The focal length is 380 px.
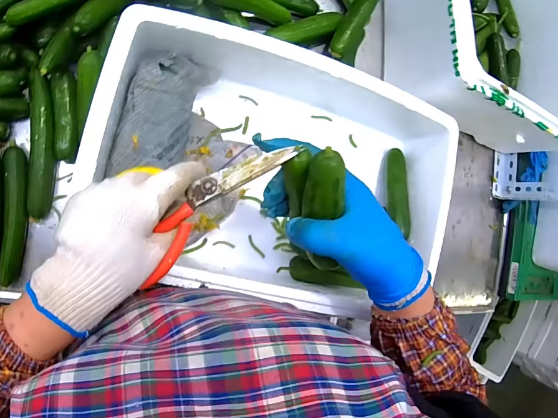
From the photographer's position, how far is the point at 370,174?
1.761 ft

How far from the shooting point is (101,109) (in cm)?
32.3

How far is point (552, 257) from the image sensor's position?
551 mm

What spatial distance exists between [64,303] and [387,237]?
0.254 metres

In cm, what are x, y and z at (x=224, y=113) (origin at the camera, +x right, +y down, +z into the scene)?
(-6.6, -12.0, 46.7)

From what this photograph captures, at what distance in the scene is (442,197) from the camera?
1.492 feet

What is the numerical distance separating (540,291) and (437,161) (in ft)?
1.487

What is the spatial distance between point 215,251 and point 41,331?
0.251m

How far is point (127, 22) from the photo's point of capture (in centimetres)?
33.2

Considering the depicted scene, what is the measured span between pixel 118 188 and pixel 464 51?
401mm

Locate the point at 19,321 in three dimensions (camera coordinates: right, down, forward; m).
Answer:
(-0.192, 0.080, 0.227)

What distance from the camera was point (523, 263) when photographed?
2.029 feet

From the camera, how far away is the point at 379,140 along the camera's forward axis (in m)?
0.532

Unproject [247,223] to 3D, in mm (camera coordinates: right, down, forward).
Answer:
(-39, 18, 475)

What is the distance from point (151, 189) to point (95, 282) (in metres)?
0.077

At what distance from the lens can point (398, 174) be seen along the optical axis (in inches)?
20.44

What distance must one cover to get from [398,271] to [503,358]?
1.273 meters

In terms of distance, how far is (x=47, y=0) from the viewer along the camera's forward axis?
32.5 centimetres
